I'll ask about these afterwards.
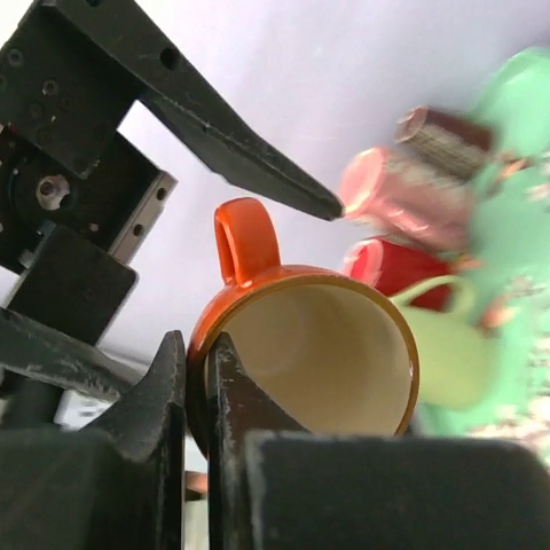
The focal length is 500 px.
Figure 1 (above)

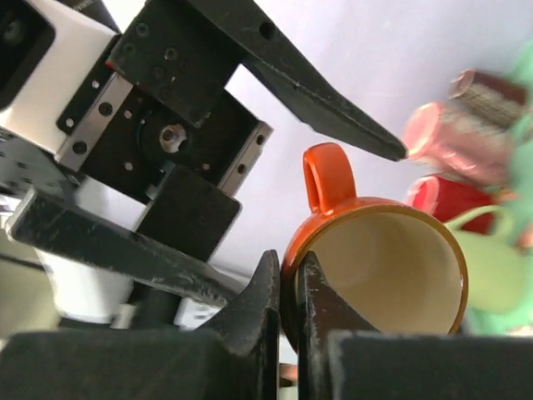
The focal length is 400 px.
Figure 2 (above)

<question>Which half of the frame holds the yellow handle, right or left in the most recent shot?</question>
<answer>Right</answer>
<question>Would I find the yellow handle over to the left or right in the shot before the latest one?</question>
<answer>Right</answer>
